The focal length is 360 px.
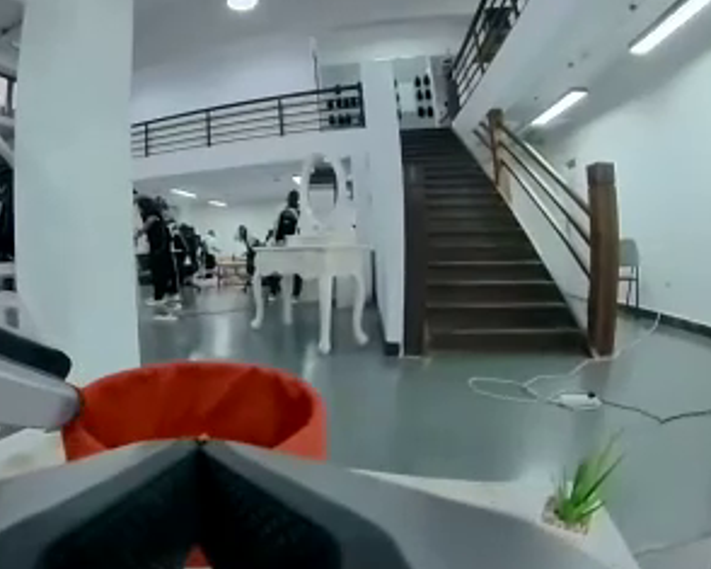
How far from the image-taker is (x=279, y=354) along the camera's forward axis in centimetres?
260.5

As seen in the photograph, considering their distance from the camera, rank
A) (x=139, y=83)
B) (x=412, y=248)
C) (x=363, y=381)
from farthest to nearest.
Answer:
1. (x=139, y=83)
2. (x=412, y=248)
3. (x=363, y=381)

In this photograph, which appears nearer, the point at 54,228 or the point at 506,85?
the point at 54,228

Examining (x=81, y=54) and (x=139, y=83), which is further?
(x=139, y=83)

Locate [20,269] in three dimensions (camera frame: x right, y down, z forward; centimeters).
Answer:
(-79.2, -2.5, 63.0)

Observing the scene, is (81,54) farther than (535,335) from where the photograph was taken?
No

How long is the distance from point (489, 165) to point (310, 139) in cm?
299.2

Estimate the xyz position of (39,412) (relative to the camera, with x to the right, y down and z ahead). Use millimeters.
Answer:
(-155, 73, 136)

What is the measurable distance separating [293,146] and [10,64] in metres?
5.267

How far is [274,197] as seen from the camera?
6589 millimetres

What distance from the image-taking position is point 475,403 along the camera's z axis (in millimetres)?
1942

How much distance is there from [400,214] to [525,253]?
1.669 metres

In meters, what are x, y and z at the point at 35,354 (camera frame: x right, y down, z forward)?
(-0.204, 0.053, 0.176)

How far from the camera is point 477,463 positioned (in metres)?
1.410

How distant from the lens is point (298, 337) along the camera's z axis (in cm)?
310.4

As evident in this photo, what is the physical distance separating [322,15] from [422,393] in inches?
257.93

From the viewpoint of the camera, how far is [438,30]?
21.154 feet

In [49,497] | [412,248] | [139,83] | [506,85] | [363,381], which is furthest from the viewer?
[139,83]

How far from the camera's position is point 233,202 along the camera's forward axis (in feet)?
21.173

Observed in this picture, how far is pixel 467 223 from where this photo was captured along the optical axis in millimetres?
4024

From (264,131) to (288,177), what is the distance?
967 millimetres

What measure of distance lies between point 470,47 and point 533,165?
2510 mm

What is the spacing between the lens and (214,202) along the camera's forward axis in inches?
251.53
